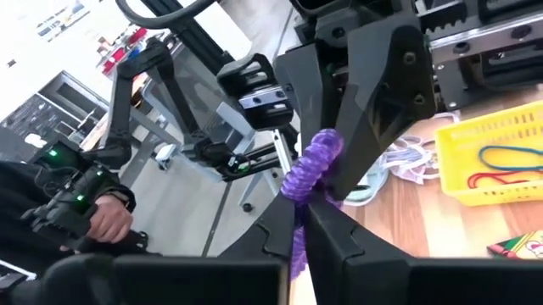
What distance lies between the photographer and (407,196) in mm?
426

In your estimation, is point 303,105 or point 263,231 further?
point 303,105

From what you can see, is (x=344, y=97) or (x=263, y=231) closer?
(x=263, y=231)

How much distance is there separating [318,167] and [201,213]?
2.513 metres

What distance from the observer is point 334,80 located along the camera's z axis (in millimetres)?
151

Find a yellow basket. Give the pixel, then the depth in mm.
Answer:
(492, 161), 374 mm

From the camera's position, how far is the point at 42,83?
4.141m

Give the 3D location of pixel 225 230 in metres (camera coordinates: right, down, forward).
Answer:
(-0.350, 0.581, 2.092)

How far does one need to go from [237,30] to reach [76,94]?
2765mm

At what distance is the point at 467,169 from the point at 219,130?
1.351 m

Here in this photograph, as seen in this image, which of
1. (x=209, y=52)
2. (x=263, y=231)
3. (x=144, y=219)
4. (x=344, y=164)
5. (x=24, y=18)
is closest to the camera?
(x=263, y=231)

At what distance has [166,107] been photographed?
4.518ft

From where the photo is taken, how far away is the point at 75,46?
4.313 meters

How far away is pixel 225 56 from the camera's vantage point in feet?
1.617

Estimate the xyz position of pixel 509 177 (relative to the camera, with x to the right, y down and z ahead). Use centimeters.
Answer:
(30.5, 3.1, 35.0)

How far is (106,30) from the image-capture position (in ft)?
14.758

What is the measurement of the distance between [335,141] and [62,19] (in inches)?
219.98

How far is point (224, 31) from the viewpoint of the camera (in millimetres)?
4257
